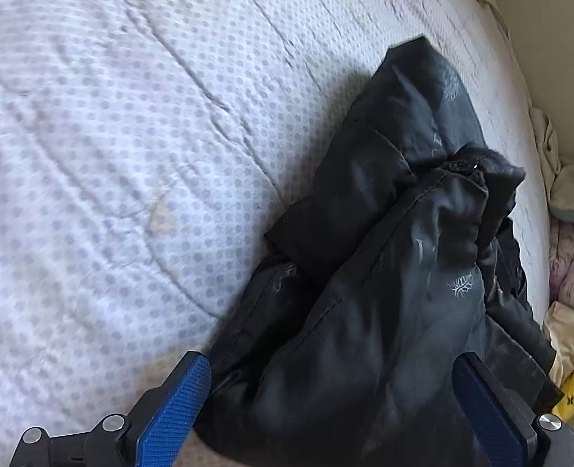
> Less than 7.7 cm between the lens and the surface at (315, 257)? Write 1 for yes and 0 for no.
0
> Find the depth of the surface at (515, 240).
39.9 cm
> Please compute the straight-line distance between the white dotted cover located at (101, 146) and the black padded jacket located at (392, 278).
12.7 cm
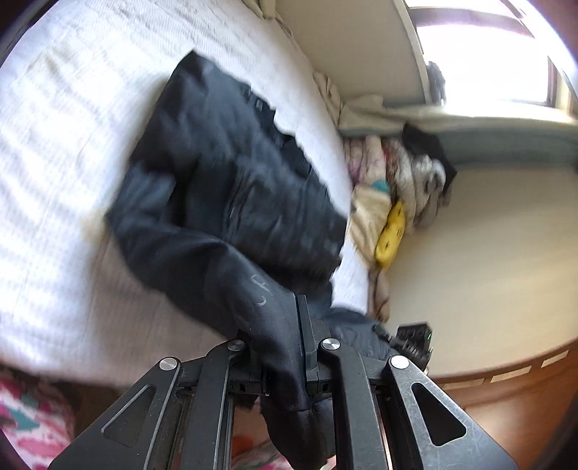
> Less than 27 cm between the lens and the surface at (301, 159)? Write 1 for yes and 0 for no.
0
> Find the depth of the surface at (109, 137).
15.8 cm
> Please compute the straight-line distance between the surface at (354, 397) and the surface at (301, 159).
39.2 cm
